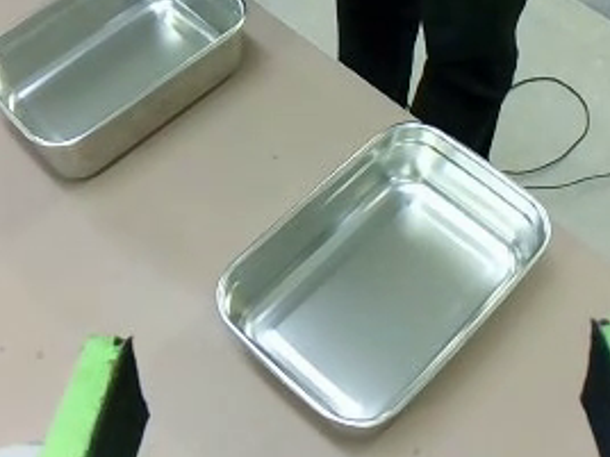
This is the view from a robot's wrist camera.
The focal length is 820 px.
Let me know the depth of point (303, 346).
[1] 113 millimetres
[2] 504 millimetres
[3] 239 millimetres
[4] 54 millimetres
[2]
From the camera, how far is point (17, 280)?
[1] 529 millimetres
[2] 807 millimetres
[1]
How far into the scene is point (456, 119), counting from the camera?
[1] 1954 millimetres
[2] 2953 millimetres
[3] 1293 millimetres
[4] 4462 millimetres
[3]
How far back from the lens is point (447, 267)?
[1] 530 millimetres
[2] 350 millimetres
[3] 801 millimetres
[4] 1211 millimetres
[1]
